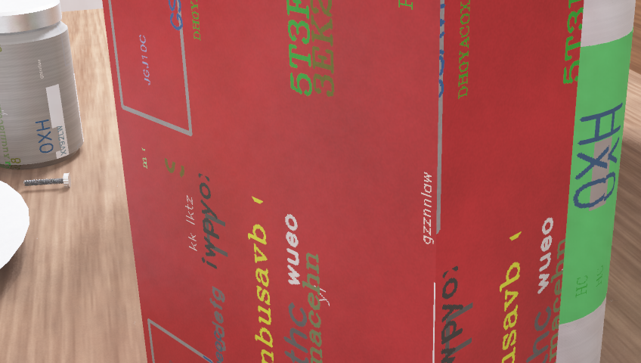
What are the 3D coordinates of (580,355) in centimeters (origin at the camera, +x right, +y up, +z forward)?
(10.4, -6.9, 37.3)

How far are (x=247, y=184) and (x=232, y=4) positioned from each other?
0.058m

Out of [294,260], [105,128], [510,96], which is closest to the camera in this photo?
[510,96]

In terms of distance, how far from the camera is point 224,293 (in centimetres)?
32.8

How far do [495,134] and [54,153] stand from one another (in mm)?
451

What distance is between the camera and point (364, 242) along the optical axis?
26.3 centimetres

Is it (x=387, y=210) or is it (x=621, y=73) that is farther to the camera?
(x=621, y=73)

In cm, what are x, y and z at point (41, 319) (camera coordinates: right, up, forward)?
(-13.6, -6.7, 45.5)

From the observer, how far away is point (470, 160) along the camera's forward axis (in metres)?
0.242

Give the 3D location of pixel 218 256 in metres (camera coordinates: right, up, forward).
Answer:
(-0.035, -0.026, 0.324)

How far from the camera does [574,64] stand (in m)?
0.264

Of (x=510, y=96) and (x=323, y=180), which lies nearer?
(x=510, y=96)

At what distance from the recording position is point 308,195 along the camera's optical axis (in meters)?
0.276

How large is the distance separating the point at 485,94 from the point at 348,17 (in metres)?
0.041

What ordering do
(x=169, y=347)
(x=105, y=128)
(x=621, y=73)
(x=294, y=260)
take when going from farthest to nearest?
(x=105, y=128) > (x=169, y=347) > (x=621, y=73) > (x=294, y=260)

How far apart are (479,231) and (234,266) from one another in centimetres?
9.8

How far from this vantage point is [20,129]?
0.621 metres

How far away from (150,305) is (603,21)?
20.3cm

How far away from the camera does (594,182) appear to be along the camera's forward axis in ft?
1.124

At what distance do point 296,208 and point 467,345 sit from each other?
0.212 ft

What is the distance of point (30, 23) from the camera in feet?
1.974

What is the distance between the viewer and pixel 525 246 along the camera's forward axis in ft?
0.894

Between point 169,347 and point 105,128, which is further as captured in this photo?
point 105,128
